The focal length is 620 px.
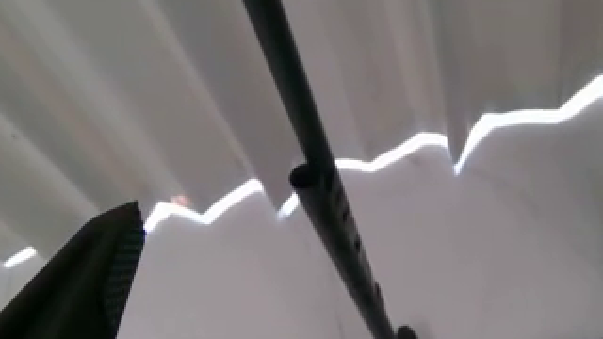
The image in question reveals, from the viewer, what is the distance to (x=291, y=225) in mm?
1324

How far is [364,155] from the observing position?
1.36 metres

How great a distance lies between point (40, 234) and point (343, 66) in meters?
0.79

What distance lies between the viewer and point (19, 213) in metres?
1.36

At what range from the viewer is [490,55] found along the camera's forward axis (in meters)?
1.23

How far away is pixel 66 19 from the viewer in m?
1.06

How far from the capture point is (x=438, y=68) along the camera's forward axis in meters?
1.21

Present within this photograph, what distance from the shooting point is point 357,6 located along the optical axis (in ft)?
3.63

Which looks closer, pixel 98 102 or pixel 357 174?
pixel 98 102

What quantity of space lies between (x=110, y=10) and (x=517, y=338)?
895 millimetres

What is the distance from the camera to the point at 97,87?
117.1 cm

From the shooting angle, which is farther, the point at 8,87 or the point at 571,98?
the point at 571,98

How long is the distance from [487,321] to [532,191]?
299mm

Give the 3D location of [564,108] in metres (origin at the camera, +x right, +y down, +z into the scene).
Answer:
(0.563, -0.129, 1.308)

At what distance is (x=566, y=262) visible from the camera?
1111 mm

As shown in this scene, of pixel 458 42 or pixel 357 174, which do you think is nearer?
pixel 458 42

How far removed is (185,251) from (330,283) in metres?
0.35

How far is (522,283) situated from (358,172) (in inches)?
17.01

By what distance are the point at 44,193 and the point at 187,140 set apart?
1.133 feet

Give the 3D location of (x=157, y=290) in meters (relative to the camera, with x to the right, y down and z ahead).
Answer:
(-0.308, 0.263, 1.310)

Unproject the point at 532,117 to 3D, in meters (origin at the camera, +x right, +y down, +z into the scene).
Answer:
(0.497, -0.110, 1.318)
